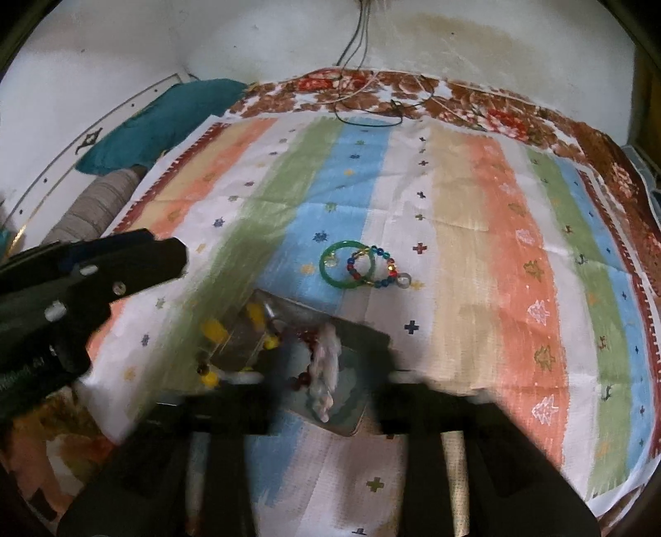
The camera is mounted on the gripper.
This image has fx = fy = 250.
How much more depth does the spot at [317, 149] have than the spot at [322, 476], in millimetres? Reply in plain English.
I'd say 342 mm.
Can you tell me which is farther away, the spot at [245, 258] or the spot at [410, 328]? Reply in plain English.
Farther: the spot at [245, 258]
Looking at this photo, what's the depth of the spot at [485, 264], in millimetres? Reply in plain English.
Estimated at 303 mm.
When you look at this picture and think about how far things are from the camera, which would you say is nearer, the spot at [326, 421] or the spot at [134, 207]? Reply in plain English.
The spot at [326, 421] is closer.
